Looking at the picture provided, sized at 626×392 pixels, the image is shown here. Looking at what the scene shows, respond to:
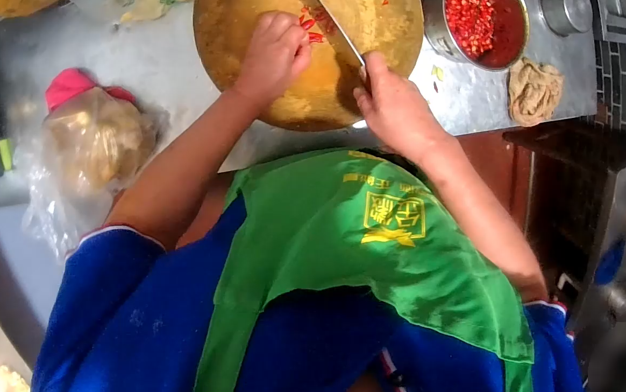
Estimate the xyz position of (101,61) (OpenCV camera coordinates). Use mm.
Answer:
(-405, -257, 508)

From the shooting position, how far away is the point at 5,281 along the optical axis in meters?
0.620

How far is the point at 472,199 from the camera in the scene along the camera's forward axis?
0.352 metres

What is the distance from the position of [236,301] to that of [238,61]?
38.8 cm

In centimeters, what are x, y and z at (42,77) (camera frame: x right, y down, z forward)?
(-57.8, -25.0, 50.4)

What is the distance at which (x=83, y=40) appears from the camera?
1.586 ft

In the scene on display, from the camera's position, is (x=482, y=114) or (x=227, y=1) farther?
(x=482, y=114)

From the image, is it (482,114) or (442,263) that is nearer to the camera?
(442,263)

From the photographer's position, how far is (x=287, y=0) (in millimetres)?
441

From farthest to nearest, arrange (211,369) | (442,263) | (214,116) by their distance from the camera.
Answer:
(214,116), (442,263), (211,369)

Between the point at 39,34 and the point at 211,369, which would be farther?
the point at 39,34

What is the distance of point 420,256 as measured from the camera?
0.812ft

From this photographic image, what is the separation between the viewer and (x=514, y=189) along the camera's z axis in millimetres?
1658

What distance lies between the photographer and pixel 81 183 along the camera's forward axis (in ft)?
1.445

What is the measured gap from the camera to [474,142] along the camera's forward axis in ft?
4.879

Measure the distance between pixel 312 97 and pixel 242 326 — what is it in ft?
1.283

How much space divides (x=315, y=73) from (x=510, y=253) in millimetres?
377

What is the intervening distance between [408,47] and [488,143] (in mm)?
1272

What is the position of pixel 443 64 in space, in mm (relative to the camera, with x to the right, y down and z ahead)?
(255, -238, 559)

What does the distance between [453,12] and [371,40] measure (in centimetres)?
19.6

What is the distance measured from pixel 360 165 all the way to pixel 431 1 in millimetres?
408

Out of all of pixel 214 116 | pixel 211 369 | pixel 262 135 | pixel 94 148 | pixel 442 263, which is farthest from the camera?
pixel 262 135

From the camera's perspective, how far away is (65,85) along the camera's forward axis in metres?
0.467
